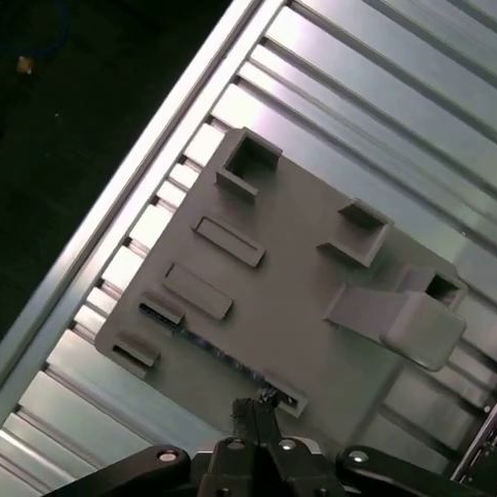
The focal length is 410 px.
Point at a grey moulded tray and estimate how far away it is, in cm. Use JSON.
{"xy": [278, 284], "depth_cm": 32.1}
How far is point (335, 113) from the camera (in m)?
0.34
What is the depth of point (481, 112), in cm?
33.6
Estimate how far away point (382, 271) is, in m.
0.32
